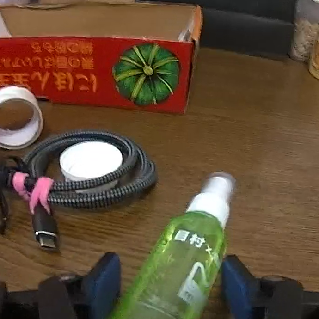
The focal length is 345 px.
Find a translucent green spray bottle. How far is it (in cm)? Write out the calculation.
Position in the image: (176, 282)
Opposite edges: (146, 259), (208, 299)
Span in the image = sqrt((208 - 146)**2 + (299 - 259)**2) = 74 px
Physical span ~ 2.8 cm
Distance from the camera = focal length * physical span / span in the image = 345 * 2.8 / 74 = 13.1 cm
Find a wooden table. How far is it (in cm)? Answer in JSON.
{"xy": [310, 208], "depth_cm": 21.7}
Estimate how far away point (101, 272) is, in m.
0.109
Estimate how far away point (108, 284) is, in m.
0.111
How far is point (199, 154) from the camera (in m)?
0.258
